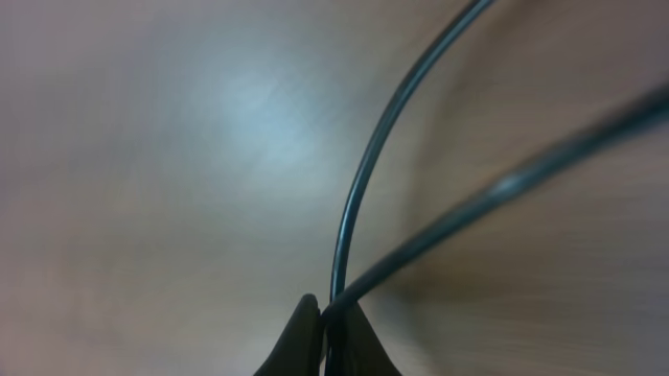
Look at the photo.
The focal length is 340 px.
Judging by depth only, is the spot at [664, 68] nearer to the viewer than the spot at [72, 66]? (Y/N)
Y

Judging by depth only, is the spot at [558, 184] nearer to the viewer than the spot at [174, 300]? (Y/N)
Y

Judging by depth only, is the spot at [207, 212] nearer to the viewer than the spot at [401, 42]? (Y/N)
N

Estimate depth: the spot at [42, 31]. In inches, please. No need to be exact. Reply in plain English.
Seen from the camera, the spot at [42, 31] lies at a depth of 7 inches.

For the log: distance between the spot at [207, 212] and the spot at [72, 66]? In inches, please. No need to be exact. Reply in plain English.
A straight line from the spot at [207, 212] to the spot at [72, 66] would be 4 inches long.

